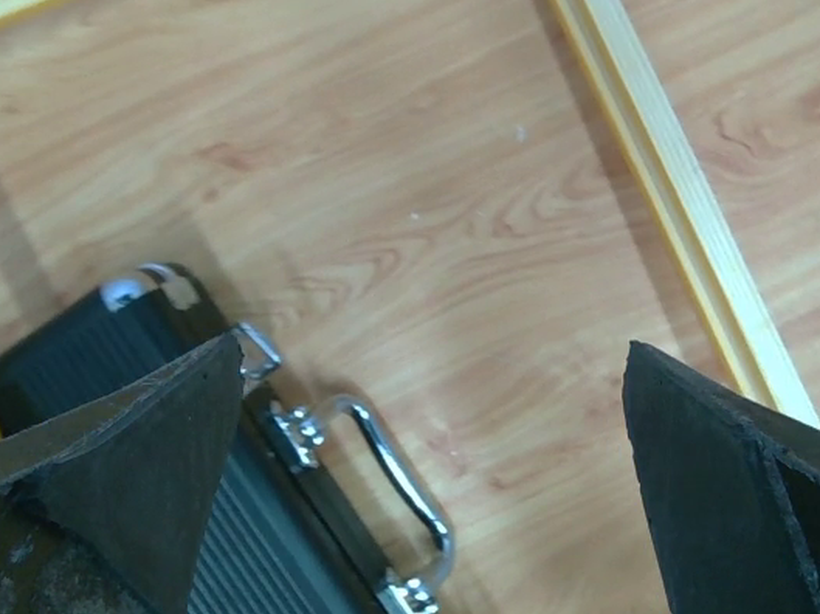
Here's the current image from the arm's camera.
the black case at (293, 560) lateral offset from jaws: 5.7 cm left
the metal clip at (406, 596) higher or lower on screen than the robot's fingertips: lower
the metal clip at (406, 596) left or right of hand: left
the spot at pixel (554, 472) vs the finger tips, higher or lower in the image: lower
